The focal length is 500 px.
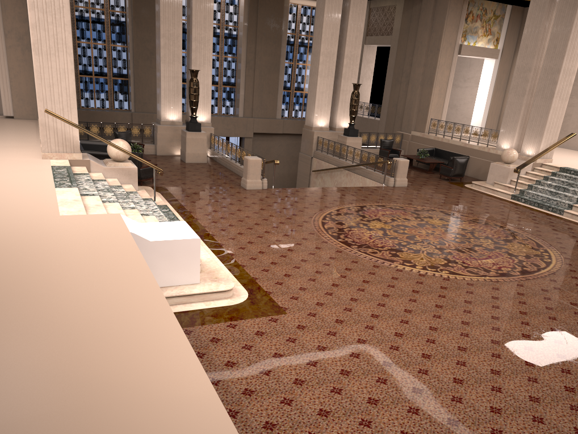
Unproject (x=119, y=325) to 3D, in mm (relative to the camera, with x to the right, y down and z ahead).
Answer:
(-1383, 879, 4006)

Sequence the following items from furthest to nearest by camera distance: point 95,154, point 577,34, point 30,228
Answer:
point 577,34 > point 95,154 > point 30,228

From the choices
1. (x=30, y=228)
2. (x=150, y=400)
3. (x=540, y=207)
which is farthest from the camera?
(x=540, y=207)

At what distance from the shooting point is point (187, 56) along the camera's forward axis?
1761cm

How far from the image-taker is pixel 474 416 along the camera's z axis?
4.76 metres

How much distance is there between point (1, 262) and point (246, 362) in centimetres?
271

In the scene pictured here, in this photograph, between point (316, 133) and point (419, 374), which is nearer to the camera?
point (419, 374)

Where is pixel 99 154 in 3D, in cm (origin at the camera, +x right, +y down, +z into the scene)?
(-486, -159, 1307)

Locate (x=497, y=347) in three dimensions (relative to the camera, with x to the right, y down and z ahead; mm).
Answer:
(2638, 1641, 6176)

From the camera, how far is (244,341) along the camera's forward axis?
580cm

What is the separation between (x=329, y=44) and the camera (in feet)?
62.7

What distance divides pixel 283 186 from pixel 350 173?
10709mm

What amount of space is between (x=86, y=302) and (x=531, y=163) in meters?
14.3

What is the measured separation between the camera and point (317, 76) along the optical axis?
762 inches

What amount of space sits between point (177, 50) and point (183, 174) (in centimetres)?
474

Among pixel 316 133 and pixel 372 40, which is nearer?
pixel 316 133

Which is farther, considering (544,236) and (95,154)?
(95,154)

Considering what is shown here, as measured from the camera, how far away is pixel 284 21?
25.2 meters

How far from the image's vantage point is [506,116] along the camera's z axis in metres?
17.3

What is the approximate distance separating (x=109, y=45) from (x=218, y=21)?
16.7 feet

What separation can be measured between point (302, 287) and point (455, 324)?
88.5 inches

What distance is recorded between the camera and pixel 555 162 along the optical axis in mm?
16827

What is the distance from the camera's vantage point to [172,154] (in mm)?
17413
